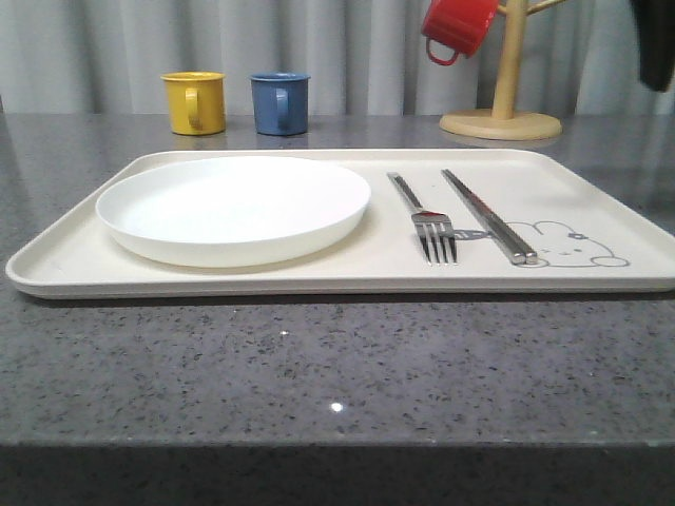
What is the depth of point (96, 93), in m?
0.82
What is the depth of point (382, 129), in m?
0.78
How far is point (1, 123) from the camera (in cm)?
83.0
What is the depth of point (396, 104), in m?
0.77
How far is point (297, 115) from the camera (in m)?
0.63
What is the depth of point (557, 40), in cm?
77.8
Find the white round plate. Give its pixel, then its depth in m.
(146, 210), 0.384 m
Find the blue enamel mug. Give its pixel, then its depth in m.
(281, 98), 0.603 m
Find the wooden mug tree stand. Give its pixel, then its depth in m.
(501, 122), 0.662 m
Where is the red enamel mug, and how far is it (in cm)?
(462, 25), 60.5 cm
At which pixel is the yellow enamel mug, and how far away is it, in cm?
(195, 99), 60.6 cm
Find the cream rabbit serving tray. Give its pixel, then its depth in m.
(570, 214), 0.384 m
